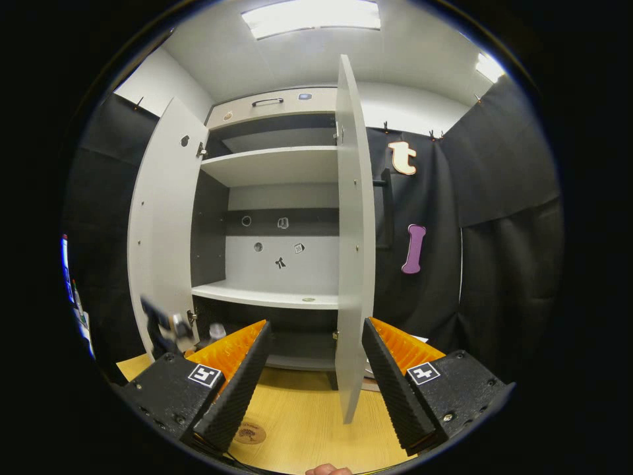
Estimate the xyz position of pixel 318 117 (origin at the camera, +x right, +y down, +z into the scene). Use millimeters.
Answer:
(9, -465, 551)

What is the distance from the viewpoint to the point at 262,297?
0.548 metres

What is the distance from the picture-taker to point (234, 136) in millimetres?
652

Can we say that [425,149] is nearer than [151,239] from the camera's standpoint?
No

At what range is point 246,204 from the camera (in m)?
0.859

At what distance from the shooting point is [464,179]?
0.879 meters

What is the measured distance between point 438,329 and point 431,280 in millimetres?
395

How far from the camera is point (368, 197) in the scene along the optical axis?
8.93 inches

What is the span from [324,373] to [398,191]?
3.416 ft

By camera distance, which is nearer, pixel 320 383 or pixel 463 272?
pixel 320 383

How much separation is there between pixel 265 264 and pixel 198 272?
30.6 cm

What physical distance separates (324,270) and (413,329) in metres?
0.738

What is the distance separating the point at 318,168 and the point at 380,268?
65.2 cm

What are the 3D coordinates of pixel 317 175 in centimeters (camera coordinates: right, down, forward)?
(0.5, -27.2, 73.3)

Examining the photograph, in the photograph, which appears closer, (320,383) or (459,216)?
(320,383)

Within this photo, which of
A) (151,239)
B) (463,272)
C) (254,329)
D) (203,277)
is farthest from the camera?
(463,272)

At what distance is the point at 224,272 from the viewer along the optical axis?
81.8cm

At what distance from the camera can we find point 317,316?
30.34 inches

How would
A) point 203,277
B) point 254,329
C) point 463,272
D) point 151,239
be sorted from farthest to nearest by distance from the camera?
point 463,272, point 203,277, point 151,239, point 254,329

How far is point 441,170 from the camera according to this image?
1.007m

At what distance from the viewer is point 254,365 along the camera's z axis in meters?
0.090

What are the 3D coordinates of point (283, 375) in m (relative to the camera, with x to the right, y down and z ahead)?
(-0.110, 0.520, 0.501)

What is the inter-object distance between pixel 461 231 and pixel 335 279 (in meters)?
0.871
